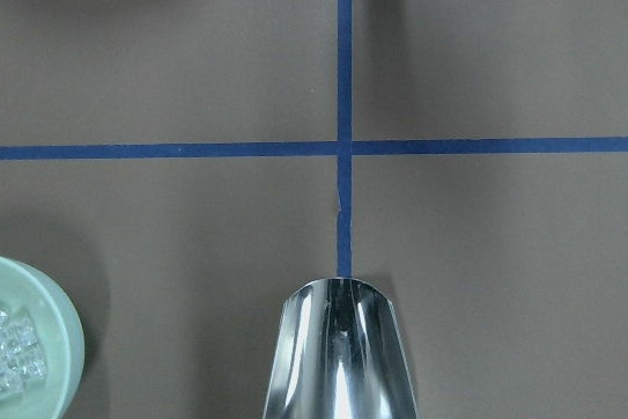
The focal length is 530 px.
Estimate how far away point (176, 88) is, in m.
0.39
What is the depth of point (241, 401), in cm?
36.9
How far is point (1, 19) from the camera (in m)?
0.41
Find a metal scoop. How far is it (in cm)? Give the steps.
Location: (339, 399)
Edges: (273, 366), (405, 366)
Size in the image = 405 - 273 = 132 px
Real size ≈ 8.5 cm
Distance from the camera = focal length · real size / size in the image = 530 · 8.5 / 132 = 34.1 cm
